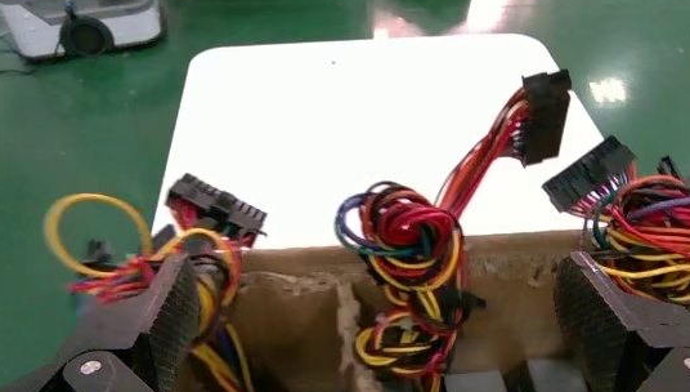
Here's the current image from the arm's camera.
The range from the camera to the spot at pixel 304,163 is 0.7 meters.
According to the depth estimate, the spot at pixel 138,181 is 1.9 meters from the camera.
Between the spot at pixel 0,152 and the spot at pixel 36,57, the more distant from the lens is the spot at pixel 36,57.
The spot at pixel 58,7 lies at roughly 2.2 meters from the camera.
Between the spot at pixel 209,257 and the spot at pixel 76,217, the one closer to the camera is the spot at pixel 209,257.
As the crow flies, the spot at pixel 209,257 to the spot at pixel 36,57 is 2.5 meters.
